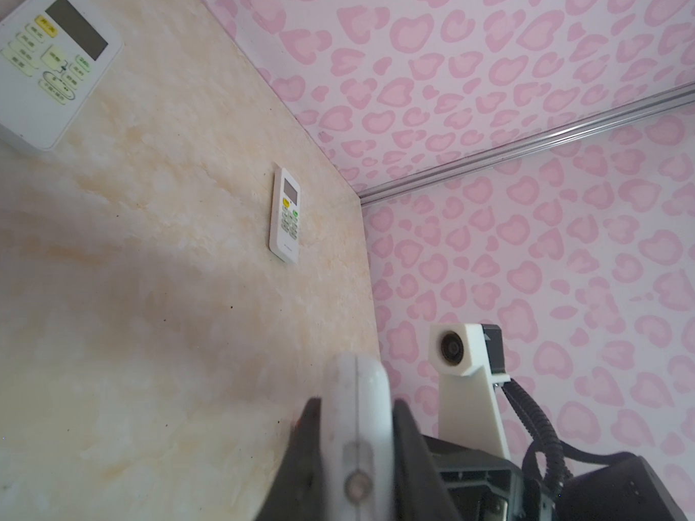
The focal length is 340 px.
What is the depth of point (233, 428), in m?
0.317
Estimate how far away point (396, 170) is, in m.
0.898
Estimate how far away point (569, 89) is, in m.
0.725
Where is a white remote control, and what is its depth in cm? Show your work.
Position in the image: (285, 213)
Edge pixels: (283, 260), (286, 171)
Size in pixels = sqrt((286 - 283)^2 + (260 - 171)^2) = 89 px
Real size: about 13.2 cm
Distance = focal length * real size / size in pixels = 340 * 13.2 / 89 = 50.4 cm
